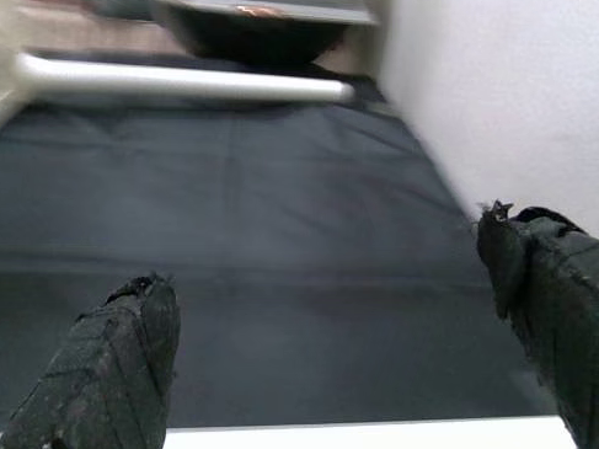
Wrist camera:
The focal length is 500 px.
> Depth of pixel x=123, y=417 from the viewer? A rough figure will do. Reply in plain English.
Somewhere near 7 cm.
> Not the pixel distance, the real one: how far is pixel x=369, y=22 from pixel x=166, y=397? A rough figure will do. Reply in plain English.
Close to 78 cm.
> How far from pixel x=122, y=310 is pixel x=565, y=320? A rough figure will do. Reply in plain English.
Estimated: 7 cm.
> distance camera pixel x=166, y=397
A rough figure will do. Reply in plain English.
Roughly 9 cm from the viewpoint.
